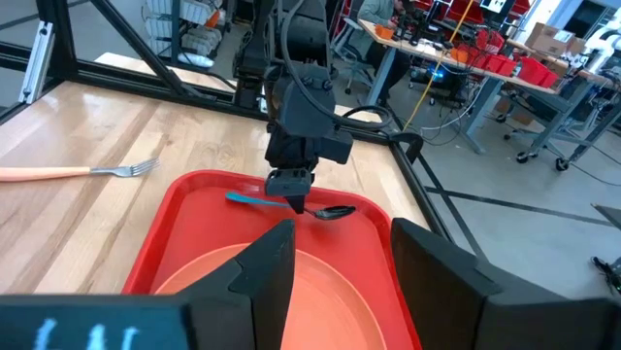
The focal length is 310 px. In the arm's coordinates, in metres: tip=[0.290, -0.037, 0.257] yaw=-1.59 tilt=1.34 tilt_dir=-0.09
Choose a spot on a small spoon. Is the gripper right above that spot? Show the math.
Small spoon: pixel (337, 212)
Where the gripper would land: below the picture
Gap right in the picture: about 0.094 m
Gap up in the picture: about 0.298 m
Picture right, in the arm's axes = (cos(yaw), sin(yaw)) = (cos(-1.59), sin(-1.59)) = (-0.019, -1.000)
Picture up, in the arm's axes = (-sin(yaw), cos(yaw)) = (1.000, -0.019)
Move = gap right * picture right + gap up * picture up = 0.094 * (-0.019, -1.000) + 0.298 * (1.000, -0.019) = (0.296, -0.100) m
Target = tip + move = (0.290, -0.037) + (0.296, -0.100) = (0.586, -0.137) m
Distance to move = sqrt(0.296^2 + (-0.100)^2) = 0.312 m
Lined up (within 0.02 m)? 0.312 >= 0.02, so no
